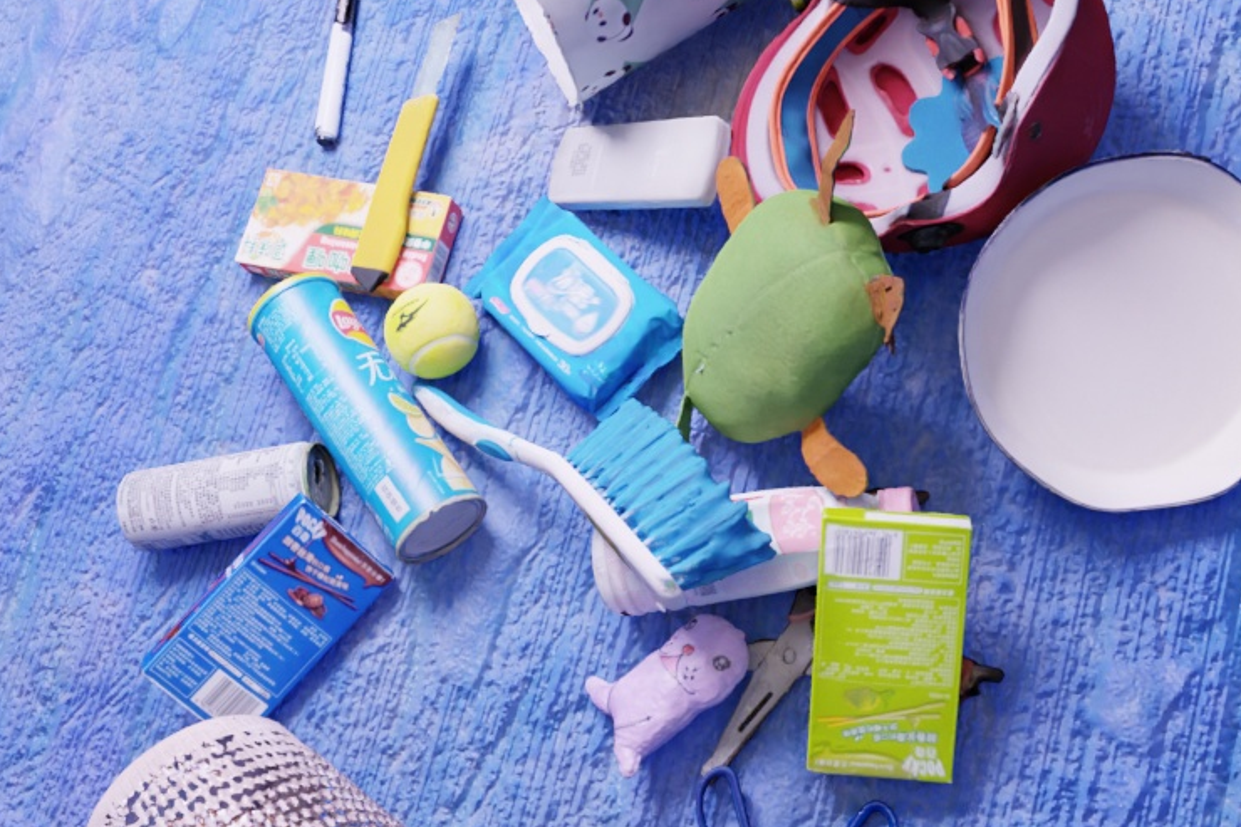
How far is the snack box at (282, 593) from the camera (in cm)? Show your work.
Edge pixels: (347, 535), (188, 707)
True span across the view ~ 15.7 cm
Span in the image = sqrt((347 - 188)**2 + (707 - 535)**2) = 234 px
Focal length ~ 1540 px
Distance from the camera = focal length * true span / span in the image = 1540 * 15.7 / 234 = 103.3 cm
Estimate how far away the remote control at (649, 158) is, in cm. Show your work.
Edge pixels: (551, 165), (721, 160)
True span across the view ~ 11.4 cm
Span in the image = sqrt((721 - 551)**2 + (165 - 160)**2) = 170 px
Distance from the camera = focal length * true span / span in the image = 1540 * 11.4 / 170 = 103.3 cm
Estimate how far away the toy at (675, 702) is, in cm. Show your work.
Edge pixels: (612, 725), (748, 646)
True span across the view ~ 9.6 cm
Span in the image = sqrt((748 - 612)**2 + (725 - 646)**2) = 157 px
Distance from the camera = focal length * true span / span in the image = 1540 * 9.6 / 157 = 94.2 cm
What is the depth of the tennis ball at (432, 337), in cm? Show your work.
Edge pixels: (431, 282), (431, 380)
True span across the view ~ 6.7 cm
Span in the image = 380 - 282 = 98 px
Distance from the camera = focal length * true span / span in the image = 1540 * 6.7 / 98 = 105.3 cm
